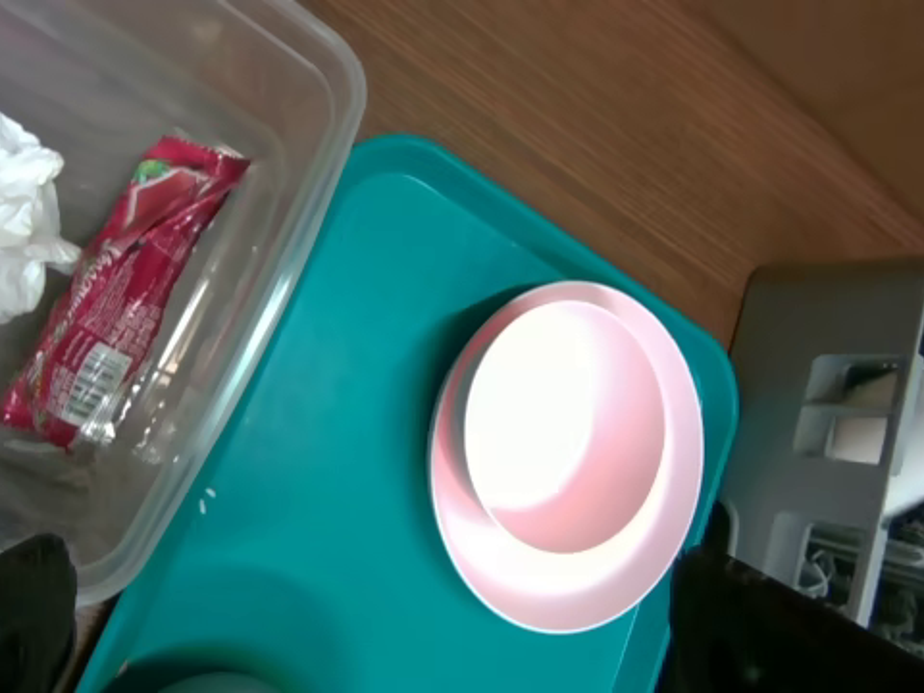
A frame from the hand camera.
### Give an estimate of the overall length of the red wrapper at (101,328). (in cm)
13.1cm.

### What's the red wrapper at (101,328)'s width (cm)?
3.8cm.

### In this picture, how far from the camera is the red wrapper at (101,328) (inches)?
9.7in.

